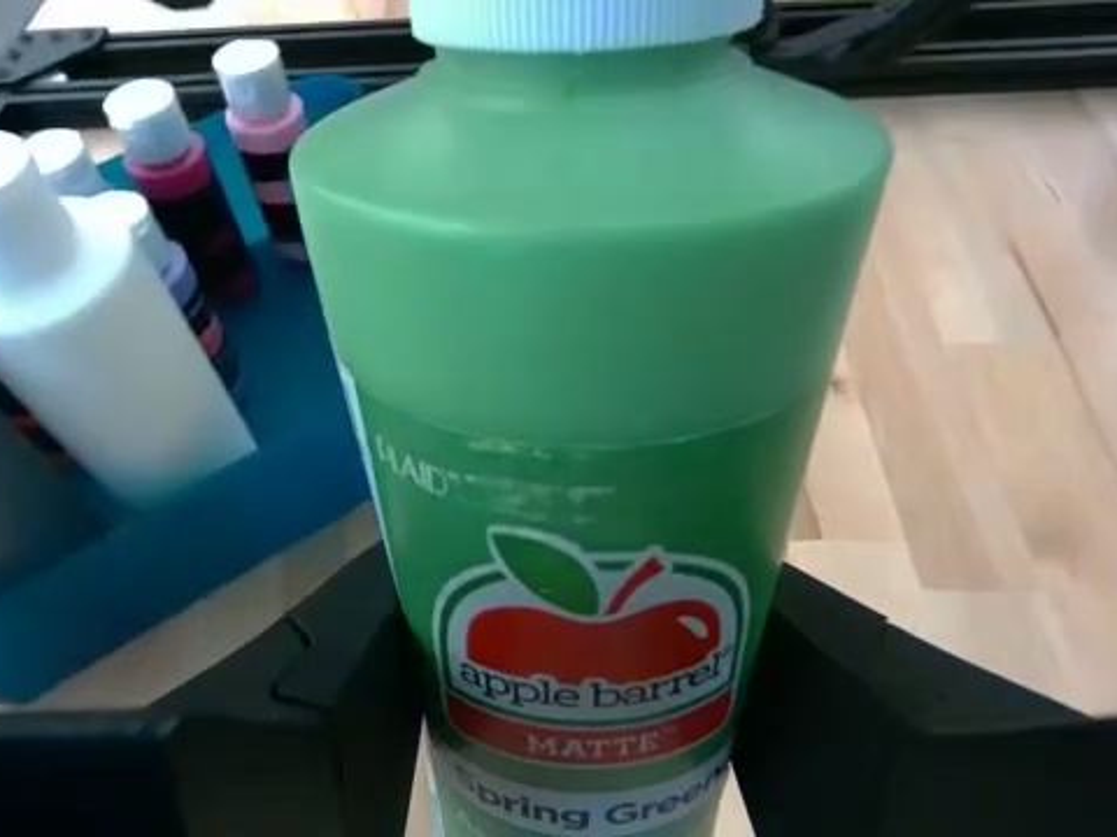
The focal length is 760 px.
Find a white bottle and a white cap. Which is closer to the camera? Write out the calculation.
White bottle: pixel (59, 305), depth ≈ 17.8 cm
White cap: pixel (143, 105), depth ≈ 29.0 cm
Compare the depths: 17.8 < 29.0
Closer: white bottle
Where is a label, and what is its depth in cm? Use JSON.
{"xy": [582, 554], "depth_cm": 6.1}
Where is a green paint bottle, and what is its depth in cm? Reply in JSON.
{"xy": [587, 205], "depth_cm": 4.7}
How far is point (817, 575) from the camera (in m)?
0.272
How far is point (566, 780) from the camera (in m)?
0.077
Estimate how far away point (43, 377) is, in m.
0.190
